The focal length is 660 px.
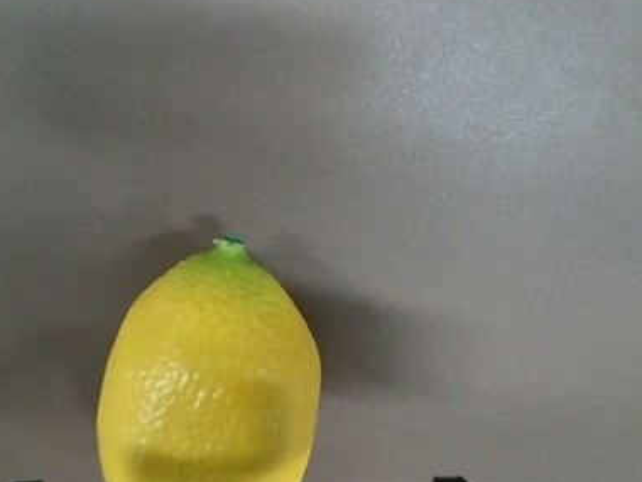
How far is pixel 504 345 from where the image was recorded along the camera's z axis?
0.218m

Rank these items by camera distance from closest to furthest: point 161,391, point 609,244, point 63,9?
point 161,391, point 63,9, point 609,244

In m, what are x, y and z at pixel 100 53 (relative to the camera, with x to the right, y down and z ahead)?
(-0.065, -0.055, 0.190)

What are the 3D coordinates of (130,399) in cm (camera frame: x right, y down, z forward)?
(-5.0, 4.1, 16.8)

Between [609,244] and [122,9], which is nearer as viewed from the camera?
[122,9]

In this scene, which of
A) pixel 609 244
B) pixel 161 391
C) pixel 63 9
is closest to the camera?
pixel 161 391

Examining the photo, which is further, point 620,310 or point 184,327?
point 620,310

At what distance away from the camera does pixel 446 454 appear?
228 mm

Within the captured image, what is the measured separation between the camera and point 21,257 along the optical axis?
20.5 cm

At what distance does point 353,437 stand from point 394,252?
0.219ft

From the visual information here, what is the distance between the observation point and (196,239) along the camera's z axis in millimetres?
206

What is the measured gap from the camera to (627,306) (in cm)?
21.6

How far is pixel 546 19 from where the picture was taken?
19.2cm

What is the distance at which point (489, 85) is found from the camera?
0.644 ft

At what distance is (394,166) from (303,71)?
0.130 feet

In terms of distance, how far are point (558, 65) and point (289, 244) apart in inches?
3.77

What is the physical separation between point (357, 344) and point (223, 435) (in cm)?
6.6

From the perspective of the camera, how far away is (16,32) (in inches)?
7.38

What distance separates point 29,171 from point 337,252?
99 millimetres

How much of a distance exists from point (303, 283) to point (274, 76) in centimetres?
6.5

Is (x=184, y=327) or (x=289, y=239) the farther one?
(x=289, y=239)

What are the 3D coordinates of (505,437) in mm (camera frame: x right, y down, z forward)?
(63, 67, 226)

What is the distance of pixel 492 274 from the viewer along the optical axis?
0.211m
